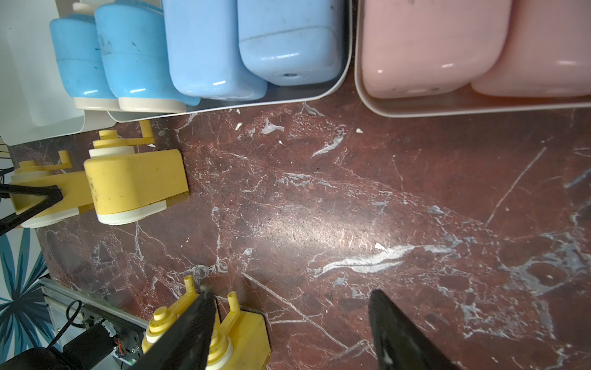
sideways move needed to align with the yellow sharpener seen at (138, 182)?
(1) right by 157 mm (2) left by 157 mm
(2) left by 157 mm
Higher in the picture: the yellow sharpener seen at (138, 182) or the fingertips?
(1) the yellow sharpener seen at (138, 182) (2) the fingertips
(1) the yellow sharpener seen at (138, 182)
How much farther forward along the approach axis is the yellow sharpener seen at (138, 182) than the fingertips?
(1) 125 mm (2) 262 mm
(1) 125 mm
